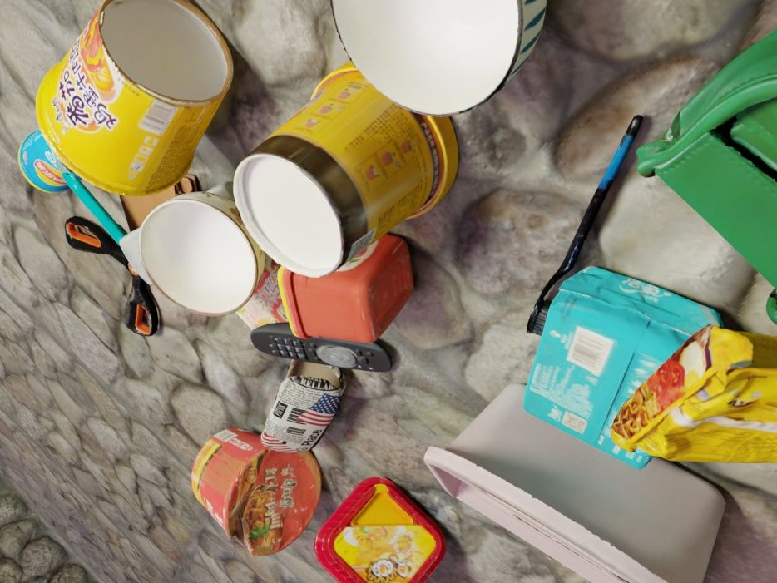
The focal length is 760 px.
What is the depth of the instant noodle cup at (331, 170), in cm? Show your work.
Endpoints: (289, 270), (444, 116)
Real size ~ 14.7 cm
Size in pixels = sqrt((444 - 289)**2 + (270 - 116)**2) = 218 px
Depth = focal length * real size / size in pixels = 760 * 14.7 / 218 = 51.2 cm
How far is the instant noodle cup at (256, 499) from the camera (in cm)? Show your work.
Endpoints: (192, 488), (321, 488)
Real size ~ 15.7 cm
Size in pixels = 321 - 192 = 129 px
Depth = focal length * real size / size in pixels = 760 * 15.7 / 129 = 92.5 cm
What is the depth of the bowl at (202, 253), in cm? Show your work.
Endpoints: (141, 256), (265, 256)
Real size ~ 11.0 cm
Size in pixels = 265 - 141 = 124 px
Depth = focal length * real size / size in pixels = 760 * 11.0 / 124 = 67.4 cm
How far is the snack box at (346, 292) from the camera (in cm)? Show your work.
Endpoints: (278, 285), (414, 285)
Real size ~ 10.6 cm
Size in pixels = 414 - 278 = 136 px
Depth = focal length * real size / size in pixels = 760 * 10.6 / 136 = 59.2 cm
